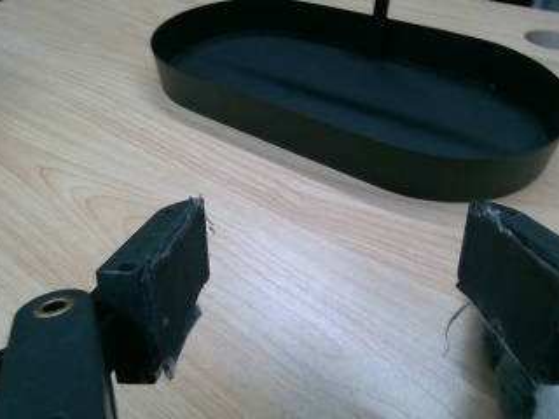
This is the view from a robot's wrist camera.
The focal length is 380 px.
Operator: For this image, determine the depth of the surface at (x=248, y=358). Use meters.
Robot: Close to 0.143 m.
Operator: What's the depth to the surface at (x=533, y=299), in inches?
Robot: Depth: 2.8 in.
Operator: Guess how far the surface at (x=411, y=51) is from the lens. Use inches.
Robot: Its depth is about 11.8 in.
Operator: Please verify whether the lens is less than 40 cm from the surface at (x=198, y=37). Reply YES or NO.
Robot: YES
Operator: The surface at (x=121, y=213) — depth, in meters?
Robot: Estimated at 0.201 m.
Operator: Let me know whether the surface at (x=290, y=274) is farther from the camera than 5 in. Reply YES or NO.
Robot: YES
